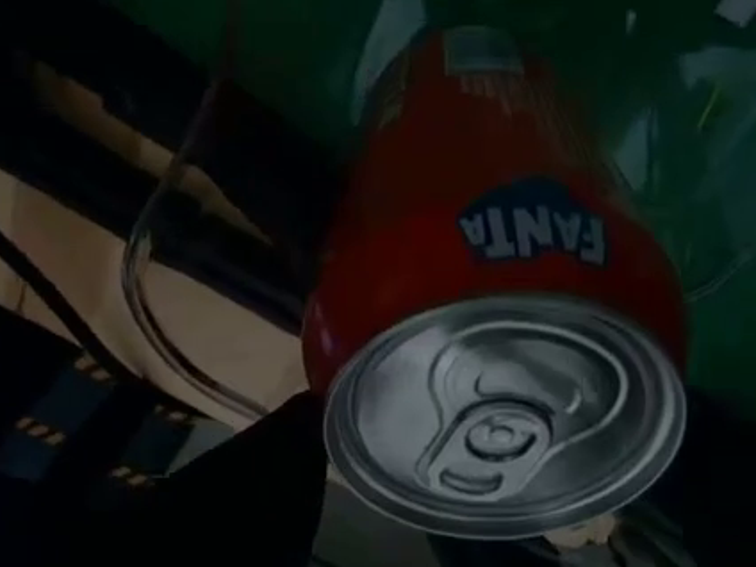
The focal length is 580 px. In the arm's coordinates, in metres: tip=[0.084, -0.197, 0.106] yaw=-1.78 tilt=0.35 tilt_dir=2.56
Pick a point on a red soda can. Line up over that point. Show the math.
Red soda can: at (494, 337)
Where the gripper would land: (483, 419)
Offset right in the picture ≈ 0.000 m
Offset up in the picture ≈ 0.029 m
Picture right, in the arm's axes = (cos(yaw), sin(yaw)) = (cos(-1.78), sin(-1.78)) = (-0.208, -0.978)
Picture up, in the arm's axes = (-sin(yaw), cos(yaw)) = (0.978, -0.208)
Move = offset right · picture right + offset up · picture up = 0.000 · (-0.208, -0.978) + 0.029 · (0.978, -0.208) = (0.028, -0.006) m
New position = tip + move = (0.084, -0.197) + (0.028, -0.006) = (0.112, -0.203) m
Distance to move = √(0.028² + (-0.006)²) = 0.029 m
Lined up to begin with (within 0.02 m)? 0.029 ≥ 0.02, so no
